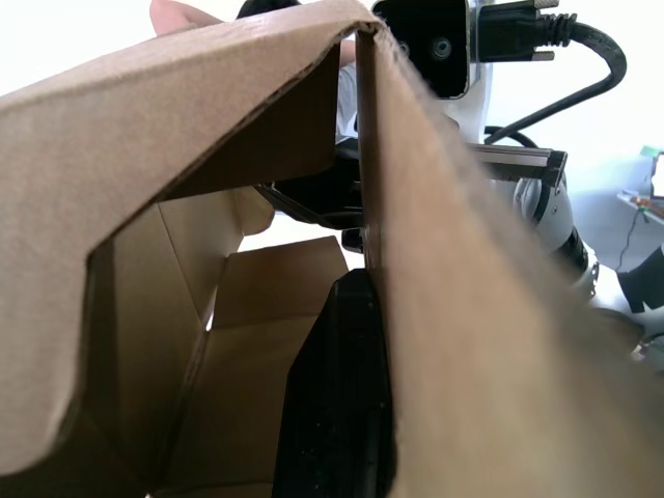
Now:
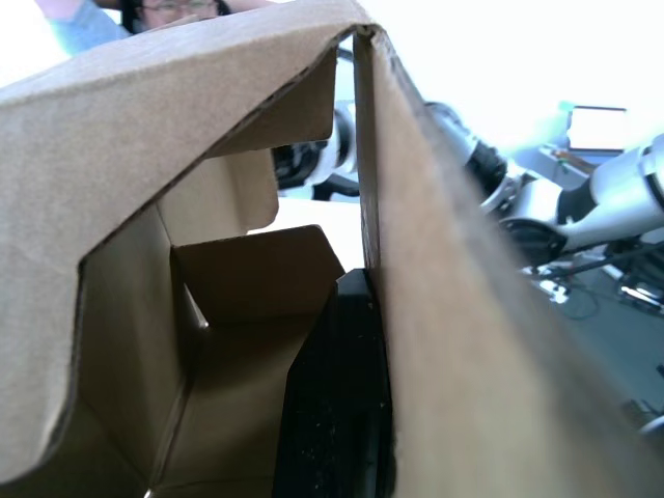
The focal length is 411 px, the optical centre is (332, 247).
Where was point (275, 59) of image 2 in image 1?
moved
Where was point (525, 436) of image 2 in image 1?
on the gripper
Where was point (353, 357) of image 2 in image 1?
on the gripper
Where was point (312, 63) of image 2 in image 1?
on the gripper
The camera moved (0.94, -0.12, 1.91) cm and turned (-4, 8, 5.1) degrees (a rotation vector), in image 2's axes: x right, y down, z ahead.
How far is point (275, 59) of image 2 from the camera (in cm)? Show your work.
In image 1: it moved, so can't triangulate
Depth by eye ≈ 5.0 cm
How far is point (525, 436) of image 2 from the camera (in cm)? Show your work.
In image 1: it moves with the camera, so can't triangulate
Depth by eye ≈ 3.7 cm
